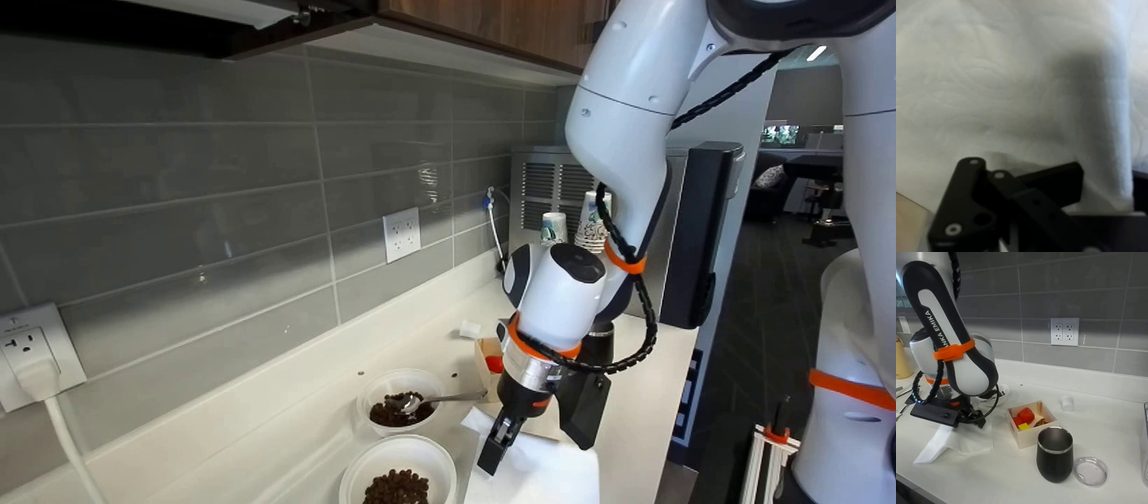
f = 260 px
The range from the camera to the napkin at (x=976, y=81) is 13.4 cm.
The range from the camera to pixel (x=1118, y=199) is 12.2 cm.
The range from the camera to pixel (x=1139, y=81) is 13.9 cm.
The range from the camera to pixel (x=1067, y=137) is 13.6 cm.
The range from the camera to pixel (x=1088, y=182) is 13.2 cm.
The range from the camera to pixel (x=1014, y=22) is 12.0 cm.
